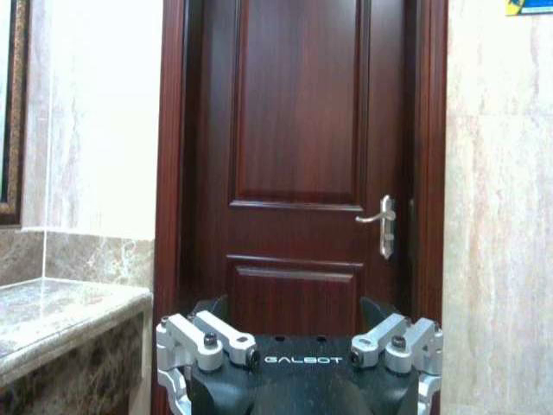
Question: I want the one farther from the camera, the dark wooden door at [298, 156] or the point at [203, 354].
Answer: The dark wooden door at [298, 156].

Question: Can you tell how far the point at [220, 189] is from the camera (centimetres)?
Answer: Roughly 95.0cm.

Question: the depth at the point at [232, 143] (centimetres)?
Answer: Roughly 95.2cm.

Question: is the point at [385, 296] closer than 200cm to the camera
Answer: Yes.

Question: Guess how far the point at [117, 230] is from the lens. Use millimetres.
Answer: Roughly 877mm.

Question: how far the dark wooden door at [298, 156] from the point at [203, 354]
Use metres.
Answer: Roughly 0.829m.

